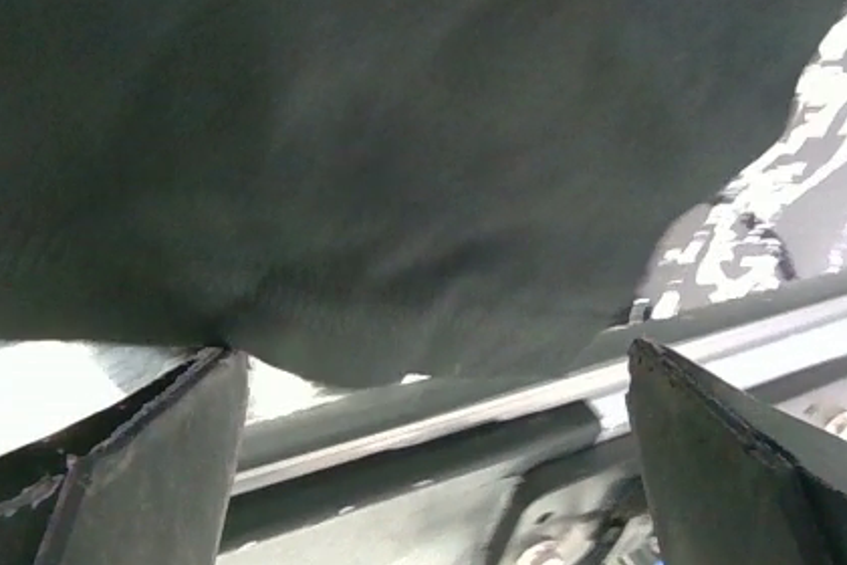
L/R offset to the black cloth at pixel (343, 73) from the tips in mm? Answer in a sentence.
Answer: To be in line with the black cloth at pixel (343, 73), the fingertips should slide 13 millimeters left.
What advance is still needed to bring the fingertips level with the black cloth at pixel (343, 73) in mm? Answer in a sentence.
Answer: Only counting the approach direction, the black cloth at pixel (343, 73) is forward of the fingertip plane by 22 millimeters.
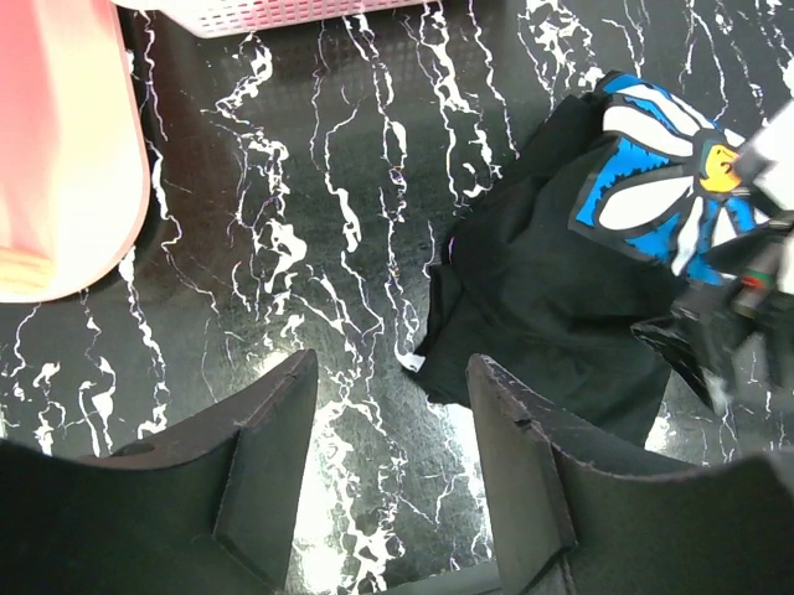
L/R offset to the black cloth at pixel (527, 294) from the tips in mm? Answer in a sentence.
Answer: To be in line with the black cloth at pixel (527, 294), the fingertips should slide 91 millimeters right.
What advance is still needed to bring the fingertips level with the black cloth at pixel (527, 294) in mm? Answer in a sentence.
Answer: Only counting the approach direction, the black cloth at pixel (527, 294) is forward of the fingertip plane by 143 millimeters.
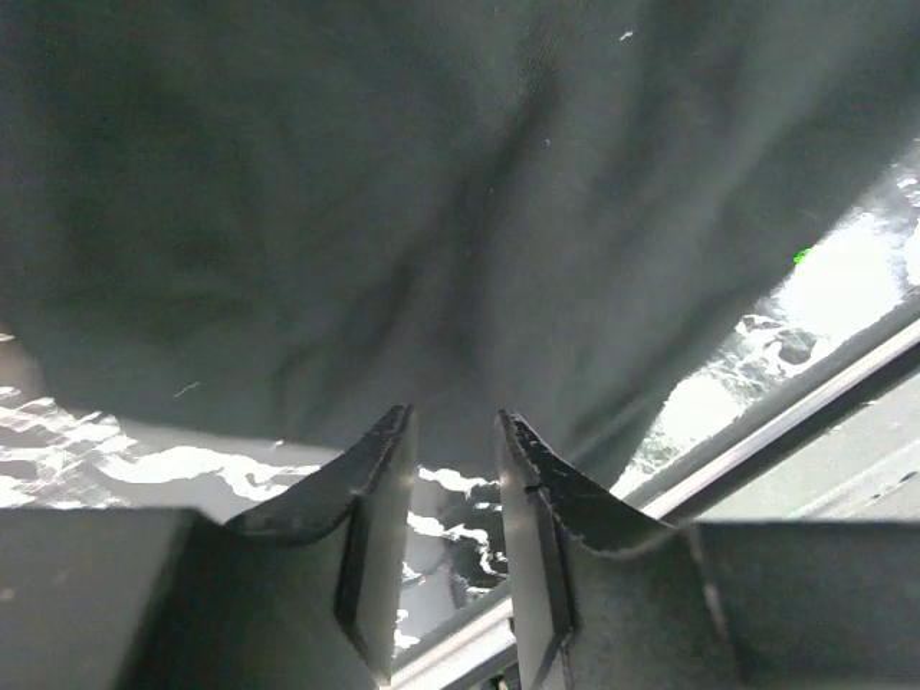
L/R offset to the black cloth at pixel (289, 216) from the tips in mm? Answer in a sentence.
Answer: To be in line with the black cloth at pixel (289, 216), the fingertips should slide 50 millimeters left.
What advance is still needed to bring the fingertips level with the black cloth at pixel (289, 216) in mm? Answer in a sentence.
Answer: Only counting the approach direction, the black cloth at pixel (289, 216) is forward of the fingertip plane by 57 millimeters.
